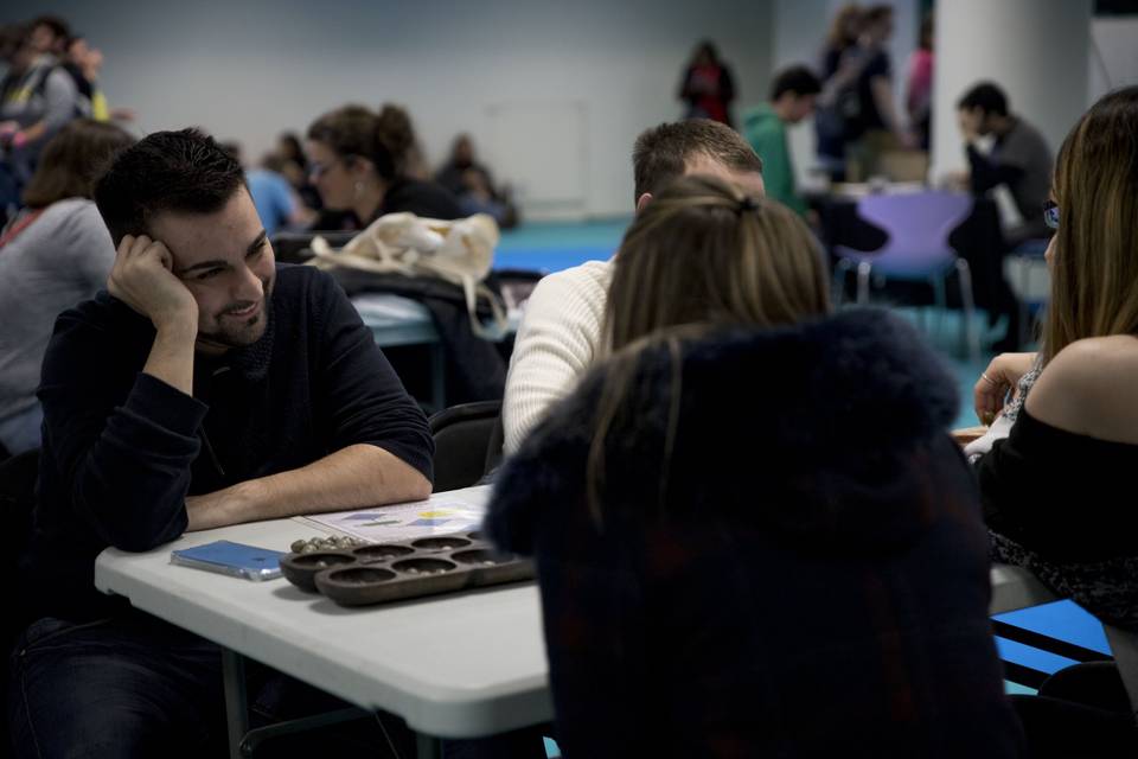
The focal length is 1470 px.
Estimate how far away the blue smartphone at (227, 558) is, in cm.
173.4
